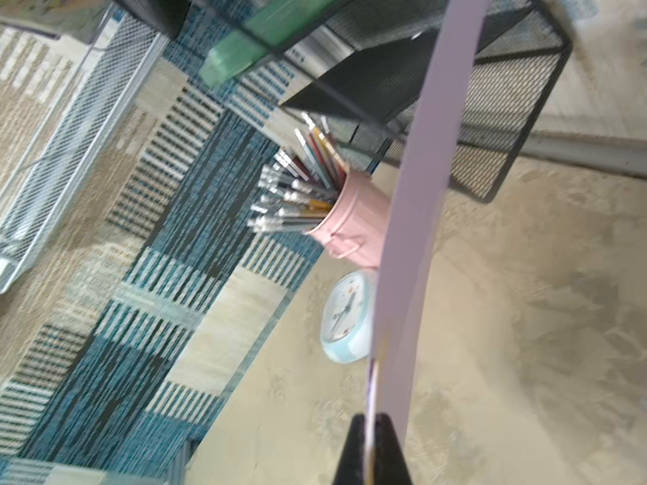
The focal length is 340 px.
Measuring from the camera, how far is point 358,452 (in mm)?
77

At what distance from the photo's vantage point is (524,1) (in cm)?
21.3

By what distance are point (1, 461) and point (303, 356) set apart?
577 mm

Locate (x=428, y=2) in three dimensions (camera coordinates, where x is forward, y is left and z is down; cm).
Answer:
(29.9, -9.6, -20.1)

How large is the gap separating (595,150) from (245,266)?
1.828 ft

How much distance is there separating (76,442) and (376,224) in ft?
2.282

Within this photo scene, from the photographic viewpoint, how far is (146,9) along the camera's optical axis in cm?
31.2

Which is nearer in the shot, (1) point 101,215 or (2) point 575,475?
(2) point 575,475

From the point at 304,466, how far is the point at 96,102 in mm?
508

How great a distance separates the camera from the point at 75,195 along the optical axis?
0.539m

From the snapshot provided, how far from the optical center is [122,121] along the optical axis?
547mm

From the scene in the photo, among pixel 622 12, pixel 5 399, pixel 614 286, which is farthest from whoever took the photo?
pixel 5 399

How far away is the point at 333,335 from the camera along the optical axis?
404 mm

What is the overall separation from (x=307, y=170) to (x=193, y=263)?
31.7cm

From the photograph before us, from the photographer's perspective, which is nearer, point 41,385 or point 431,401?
point 431,401

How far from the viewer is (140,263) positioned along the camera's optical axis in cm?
61.8

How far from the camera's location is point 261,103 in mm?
581

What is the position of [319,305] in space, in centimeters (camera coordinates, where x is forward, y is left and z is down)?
(54.3, 0.3, 9.2)

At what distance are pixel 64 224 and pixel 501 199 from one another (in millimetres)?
618

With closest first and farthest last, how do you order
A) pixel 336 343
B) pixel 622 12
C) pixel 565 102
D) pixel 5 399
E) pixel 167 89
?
pixel 622 12 → pixel 565 102 → pixel 336 343 → pixel 167 89 → pixel 5 399

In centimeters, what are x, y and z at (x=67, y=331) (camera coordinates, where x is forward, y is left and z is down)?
(62.6, 41.4, 13.7)

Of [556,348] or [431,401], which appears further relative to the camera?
[431,401]

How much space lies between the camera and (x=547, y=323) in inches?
9.35
